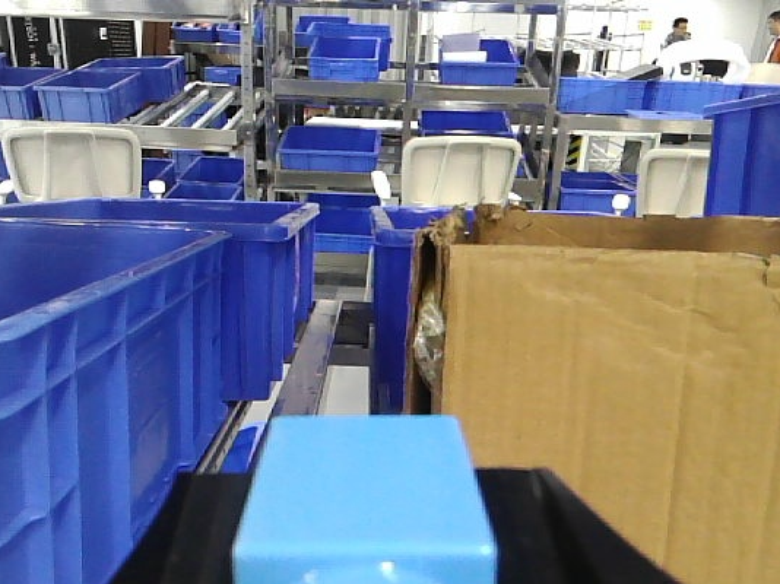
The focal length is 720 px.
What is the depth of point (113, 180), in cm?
216.4
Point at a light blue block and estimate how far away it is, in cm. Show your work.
Location: (364, 554)
Endpoints: (234, 558), (495, 558)
Size in pixels = 495 - 234 = 261 px
Physical size ≈ 3.0 cm
Depth = focal length * physical size / size in pixels = 720 * 3.0 / 261 = 8.3 cm
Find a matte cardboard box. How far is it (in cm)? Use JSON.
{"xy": [640, 358], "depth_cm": 32.4}
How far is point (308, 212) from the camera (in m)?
0.87
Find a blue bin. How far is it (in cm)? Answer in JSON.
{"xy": [56, 346], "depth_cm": 28.5}
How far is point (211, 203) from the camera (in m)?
1.03
